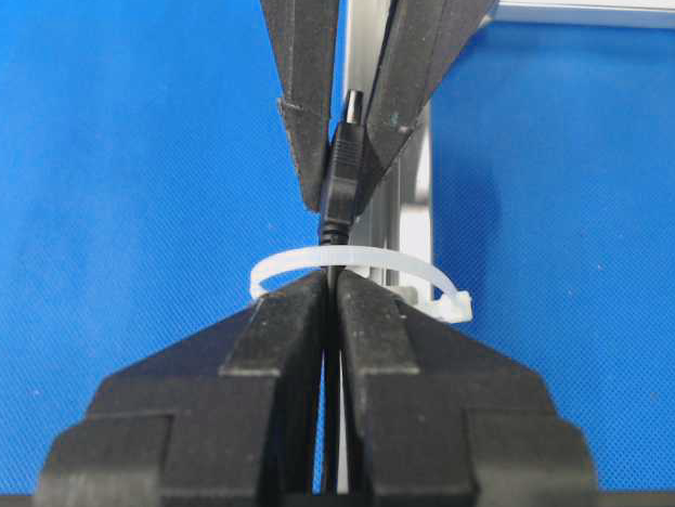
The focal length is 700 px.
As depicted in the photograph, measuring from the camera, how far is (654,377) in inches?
8.85

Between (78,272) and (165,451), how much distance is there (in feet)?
0.605

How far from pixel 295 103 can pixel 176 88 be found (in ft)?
0.470

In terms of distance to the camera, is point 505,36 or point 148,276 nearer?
point 148,276

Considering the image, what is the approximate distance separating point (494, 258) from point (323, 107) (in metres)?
0.117

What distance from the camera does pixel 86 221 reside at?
247 mm

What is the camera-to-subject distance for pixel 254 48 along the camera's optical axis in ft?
0.928

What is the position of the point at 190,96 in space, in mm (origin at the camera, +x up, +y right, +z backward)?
(60, -57, -272)

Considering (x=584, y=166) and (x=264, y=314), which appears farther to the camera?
(x=584, y=166)

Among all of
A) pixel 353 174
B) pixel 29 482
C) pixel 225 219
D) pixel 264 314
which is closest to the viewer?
pixel 264 314

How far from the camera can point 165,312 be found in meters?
0.232

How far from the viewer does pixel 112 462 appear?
67 millimetres

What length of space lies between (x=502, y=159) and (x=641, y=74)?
0.236 ft

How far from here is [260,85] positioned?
27.5 cm

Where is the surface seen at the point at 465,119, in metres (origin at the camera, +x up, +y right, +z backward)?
(0.051, 0.048, -0.268)

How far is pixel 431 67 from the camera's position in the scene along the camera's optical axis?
14.1 centimetres

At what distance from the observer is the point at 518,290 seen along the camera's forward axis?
0.238 m

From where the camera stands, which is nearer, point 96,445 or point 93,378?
point 96,445

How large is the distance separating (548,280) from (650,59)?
0.363 feet

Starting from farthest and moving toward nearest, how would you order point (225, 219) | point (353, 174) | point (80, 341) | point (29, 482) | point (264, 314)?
point (225, 219) > point (80, 341) > point (29, 482) > point (353, 174) > point (264, 314)

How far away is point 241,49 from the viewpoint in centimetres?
28.3

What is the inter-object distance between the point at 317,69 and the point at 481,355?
72 millimetres

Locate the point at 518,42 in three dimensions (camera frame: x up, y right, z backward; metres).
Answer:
(0.085, 0.073, -0.285)
